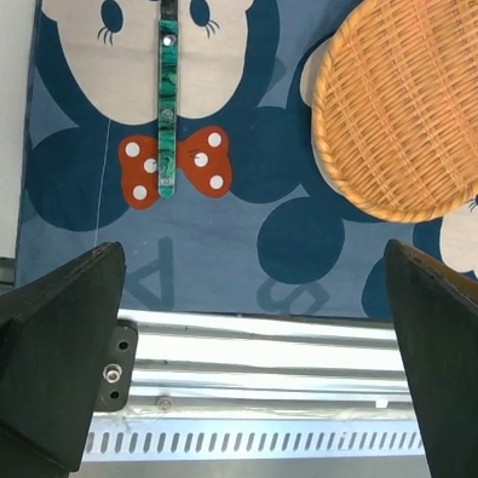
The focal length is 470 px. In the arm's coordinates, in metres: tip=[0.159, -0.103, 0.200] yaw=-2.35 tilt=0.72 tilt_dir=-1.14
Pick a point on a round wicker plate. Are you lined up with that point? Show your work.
Round wicker plate: at (419, 98)
Where the gripper would land if it went straight down: (174, 168)
Gap right in the picture ~ 0.188 m
Gap up in the picture ~ 0.046 m
Picture right, in the arm's axes = (cos(yaw), sin(yaw)) = (cos(-2.35), sin(-2.35)) = (-0.703, -0.711)
Picture up, in the arm's axes = (-sin(yaw), cos(yaw)) = (0.711, -0.703)
Move = gap right * picture right + gap up * picture up = 0.188 * (-0.703, -0.711) + 0.046 * (0.711, -0.703) = (-0.099, -0.166) m
Goal = tip + move = (0.159, -0.103) + (-0.099, -0.166) = (0.060, -0.269) m
Distance to move = sqrt((-0.099)**2 + (-0.166)**2) = 0.193 m
Lined up (within 0.02 m)? 0.193 >= 0.02, so no
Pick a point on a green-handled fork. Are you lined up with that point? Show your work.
Green-handled fork: at (166, 84)
Where the gripper would land if it went straight down: (174, 168)
Gap right in the picture ~ -0.003 m
Gap up in the picture ~ 0.056 m
Picture right, in the arm's axes = (cos(yaw), sin(yaw)) = (cos(-2.35), sin(-2.35)) = (-0.703, -0.711)
Picture up, in the arm's axes = (-sin(yaw), cos(yaw)) = (0.711, -0.703)
Move = gap right * picture right + gap up * picture up = -0.003 * (-0.703, -0.711) + 0.056 * (0.711, -0.703) = (0.042, -0.037) m
Goal = tip + move = (0.159, -0.103) + (0.042, -0.037) = (0.201, -0.140) m
Distance to move = sqrt(0.042**2 + (-0.037)**2) = 0.056 m
Lined up (within 0.02 m)? 0.056 >= 0.02, so no
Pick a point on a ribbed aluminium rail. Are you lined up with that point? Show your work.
Ribbed aluminium rail: at (266, 343)
Where the gripper would land if it went straight down: (174, 168)
Gap right in the picture ~ 0.071 m
Gap up in the picture ~ -0.148 m
Picture right, in the arm's axes = (cos(yaw), sin(yaw)) = (cos(-2.35), sin(-2.35)) = (-0.703, -0.711)
Picture up, in the arm's axes = (-sin(yaw), cos(yaw)) = (0.711, -0.703)
Move = gap right * picture right + gap up * picture up = 0.071 * (-0.703, -0.711) + (-0.148) * (0.711, -0.703) = (-0.155, 0.054) m
Goal = tip + move = (0.159, -0.103) + (-0.155, 0.054) = (0.004, -0.049) m
Distance to move = sqrt((-0.155)**2 + 0.054**2) = 0.164 m
Lined up (within 0.02 m)? 0.164 >= 0.02, so no
